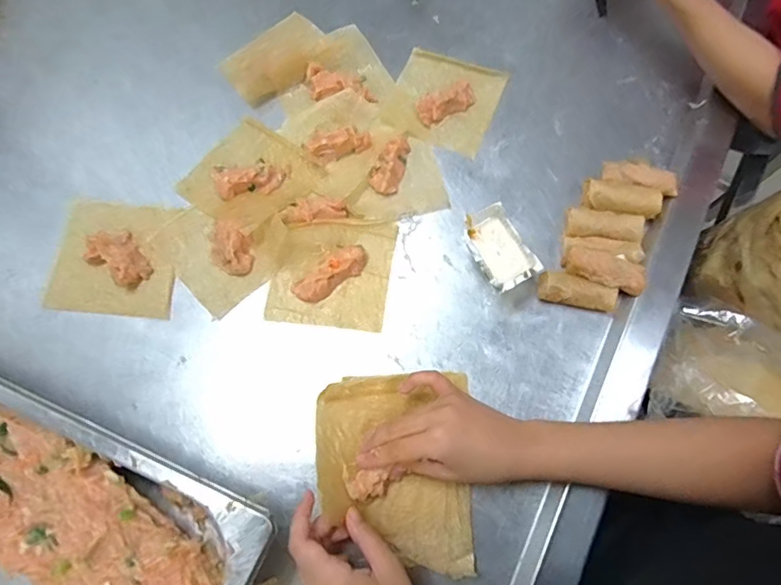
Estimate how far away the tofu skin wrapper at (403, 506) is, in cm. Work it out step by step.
Endpoints: (405, 374), (406, 562)
True size ≈ 16.1 cm
Size in pixels = √((406 - 405)² + (562 - 374)²) = 188 px
Focal length ≈ 490 px
Depth = focal length · true size / size in pixels = 490 · 16.1 / 188 = 42.0 cm
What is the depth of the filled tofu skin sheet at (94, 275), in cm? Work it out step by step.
Endpoints: (55, 259), (175, 270)
True size ≈ 11.7 cm
Size in pixels = √((175 - 55)² + (270 - 259)²) = 121 px
Depth = focal length · true size / size in pixels = 490 · 11.7 / 121 = 47.4 cm
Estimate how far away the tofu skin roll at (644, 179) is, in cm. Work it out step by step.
Endpoints: (603, 164), (678, 187)
True size ≈ 8.3 cm
Size in pixels = √((678 - 603)² + (187 - 164)²) = 78 px
Depth = focal length · true size / size in pixels = 490 · 8.3 / 78 = 52.1 cm
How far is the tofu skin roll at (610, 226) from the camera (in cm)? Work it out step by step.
Endpoints: (565, 220), (645, 228)
True size ≈ 8.2 cm
Size in pixels = √((645 - 565)² + (228 - 220)²) = 80 px
Depth = focal length · true size / size in pixels = 490 · 8.2 / 80 = 50.2 cm
